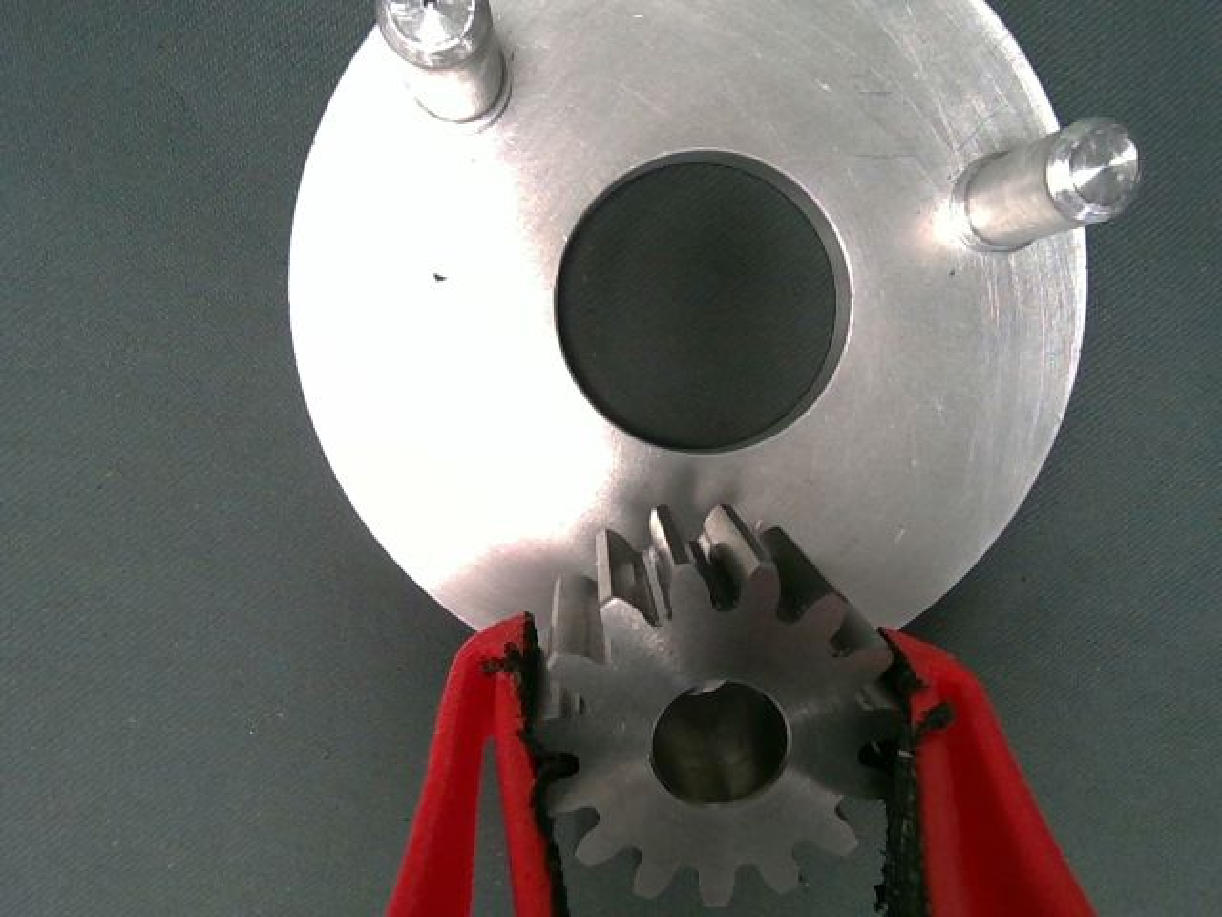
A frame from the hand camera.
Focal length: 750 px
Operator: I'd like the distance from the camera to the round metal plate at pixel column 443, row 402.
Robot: 12.2 centimeters
